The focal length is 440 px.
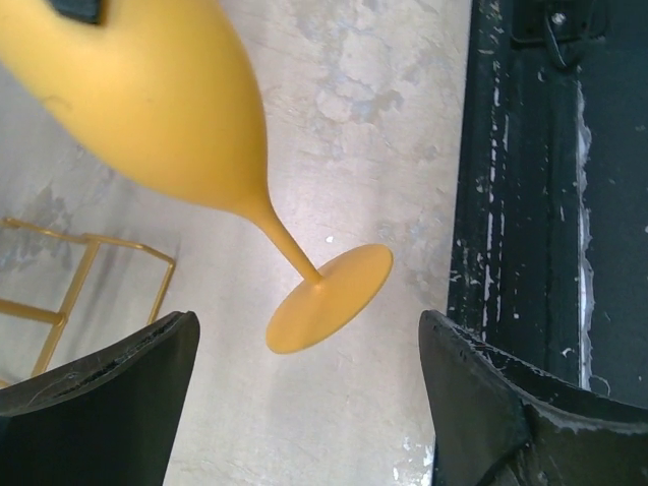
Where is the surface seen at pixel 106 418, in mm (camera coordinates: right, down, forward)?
(-44, 35, 88)

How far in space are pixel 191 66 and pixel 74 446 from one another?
0.119 metres

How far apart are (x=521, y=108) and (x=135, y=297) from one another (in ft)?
1.205

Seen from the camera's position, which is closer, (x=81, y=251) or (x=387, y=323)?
(x=387, y=323)

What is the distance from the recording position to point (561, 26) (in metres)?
0.351

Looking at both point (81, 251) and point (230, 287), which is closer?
point (230, 287)

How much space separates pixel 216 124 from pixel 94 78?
0.040 m

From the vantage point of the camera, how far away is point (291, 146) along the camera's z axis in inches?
15.80

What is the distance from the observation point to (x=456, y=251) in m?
0.326

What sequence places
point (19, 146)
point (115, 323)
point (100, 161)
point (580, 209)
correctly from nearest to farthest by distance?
1. point (580, 209)
2. point (115, 323)
3. point (100, 161)
4. point (19, 146)

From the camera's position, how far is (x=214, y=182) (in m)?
0.167

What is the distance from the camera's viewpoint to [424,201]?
34.6cm

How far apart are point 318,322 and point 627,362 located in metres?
0.209

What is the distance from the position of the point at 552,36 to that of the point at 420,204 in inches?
6.95

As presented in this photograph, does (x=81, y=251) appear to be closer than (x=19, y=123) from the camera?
Yes

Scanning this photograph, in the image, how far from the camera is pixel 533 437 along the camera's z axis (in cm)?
6.7

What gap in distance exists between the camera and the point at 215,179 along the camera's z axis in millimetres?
166

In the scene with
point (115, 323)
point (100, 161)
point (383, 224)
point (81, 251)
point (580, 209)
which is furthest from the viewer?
point (100, 161)

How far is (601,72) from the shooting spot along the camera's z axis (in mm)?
328

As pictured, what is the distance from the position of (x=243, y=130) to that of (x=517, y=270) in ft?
0.742

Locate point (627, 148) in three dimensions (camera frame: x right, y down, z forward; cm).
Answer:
(21.4, -6.6, 30.4)

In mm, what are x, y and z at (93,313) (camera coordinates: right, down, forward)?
(-215, 66, 407)

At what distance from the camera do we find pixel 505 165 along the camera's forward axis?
1.091 feet
